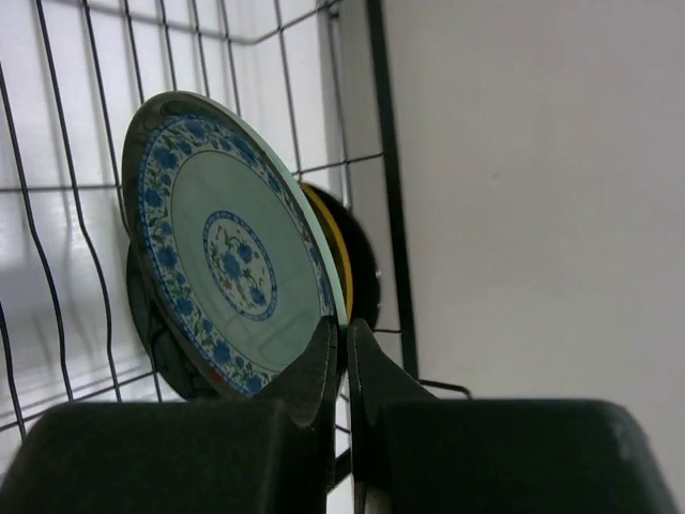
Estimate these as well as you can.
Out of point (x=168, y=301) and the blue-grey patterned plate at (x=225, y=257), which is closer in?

It looks like the blue-grey patterned plate at (x=225, y=257) is nearer.

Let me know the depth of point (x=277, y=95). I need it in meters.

Depth: 0.392 meters.

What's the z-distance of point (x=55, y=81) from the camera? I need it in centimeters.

Around 25.7 centimeters.

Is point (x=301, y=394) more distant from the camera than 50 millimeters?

yes

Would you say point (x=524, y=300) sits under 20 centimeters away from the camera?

no

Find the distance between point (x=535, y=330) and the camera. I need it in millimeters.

Around 424 millimeters.

